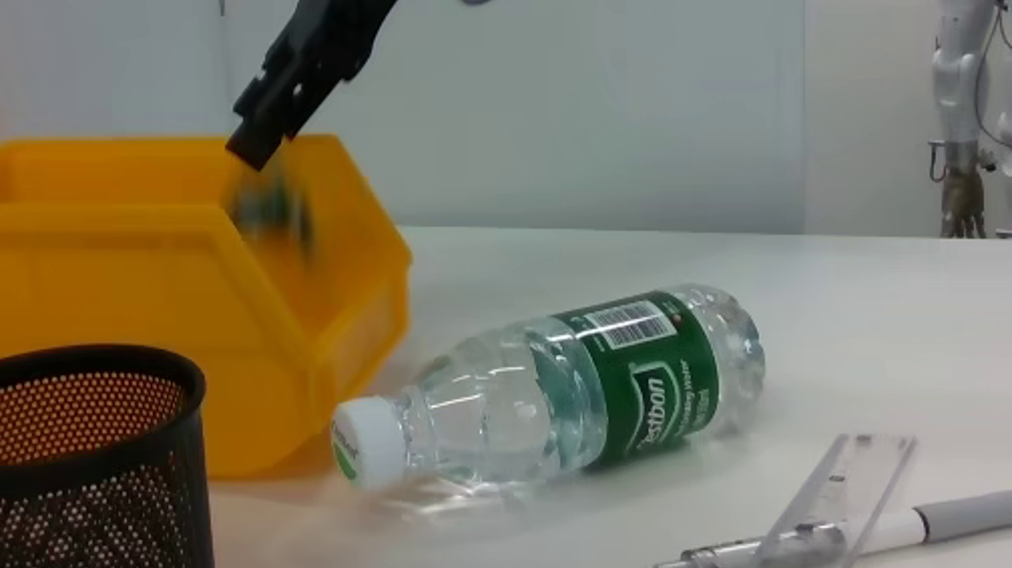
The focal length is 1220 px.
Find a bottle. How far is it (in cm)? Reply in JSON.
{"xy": [573, 384], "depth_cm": 46.1}
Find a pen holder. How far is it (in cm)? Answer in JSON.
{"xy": [47, 506], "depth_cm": 29.9}
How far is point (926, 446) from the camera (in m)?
0.49
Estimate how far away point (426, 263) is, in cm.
78.3
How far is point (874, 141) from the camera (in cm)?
232.4
